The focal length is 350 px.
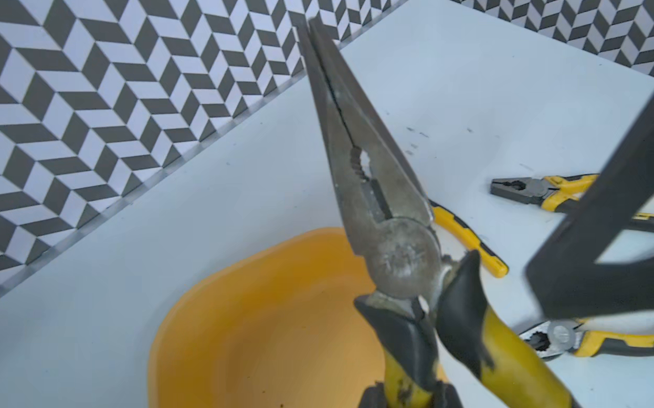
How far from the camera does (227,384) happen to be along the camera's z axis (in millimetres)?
305

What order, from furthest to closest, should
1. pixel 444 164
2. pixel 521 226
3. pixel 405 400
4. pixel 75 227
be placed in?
pixel 75 227 → pixel 444 164 → pixel 521 226 → pixel 405 400

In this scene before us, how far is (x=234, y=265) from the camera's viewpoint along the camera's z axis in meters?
0.300

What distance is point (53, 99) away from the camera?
0.359 meters

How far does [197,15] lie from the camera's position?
390mm

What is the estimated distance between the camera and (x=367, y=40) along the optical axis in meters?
0.534

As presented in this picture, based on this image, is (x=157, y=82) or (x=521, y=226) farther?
(x=157, y=82)

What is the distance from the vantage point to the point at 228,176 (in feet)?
1.428

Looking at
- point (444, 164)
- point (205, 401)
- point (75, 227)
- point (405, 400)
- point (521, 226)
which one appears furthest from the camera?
point (75, 227)

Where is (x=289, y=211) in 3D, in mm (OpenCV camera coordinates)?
(-36, 8, 391)

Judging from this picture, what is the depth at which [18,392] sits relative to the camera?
0.345 metres

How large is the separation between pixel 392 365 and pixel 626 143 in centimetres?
8.2

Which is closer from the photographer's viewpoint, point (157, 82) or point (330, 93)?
point (330, 93)

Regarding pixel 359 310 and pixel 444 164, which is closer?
pixel 359 310

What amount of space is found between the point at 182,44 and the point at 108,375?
30.1 centimetres

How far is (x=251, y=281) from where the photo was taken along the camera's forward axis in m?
0.314

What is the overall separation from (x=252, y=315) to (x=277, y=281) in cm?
3.5

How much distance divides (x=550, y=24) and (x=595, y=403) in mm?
489

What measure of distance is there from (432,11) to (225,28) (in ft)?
1.115

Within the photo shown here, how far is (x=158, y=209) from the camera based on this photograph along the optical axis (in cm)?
42.6

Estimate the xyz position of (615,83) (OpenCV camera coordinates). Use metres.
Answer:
(0.377, -0.148, 0.401)

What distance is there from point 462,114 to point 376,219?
37.8cm

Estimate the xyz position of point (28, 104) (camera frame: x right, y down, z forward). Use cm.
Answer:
(-25.4, -8.2, 35.0)
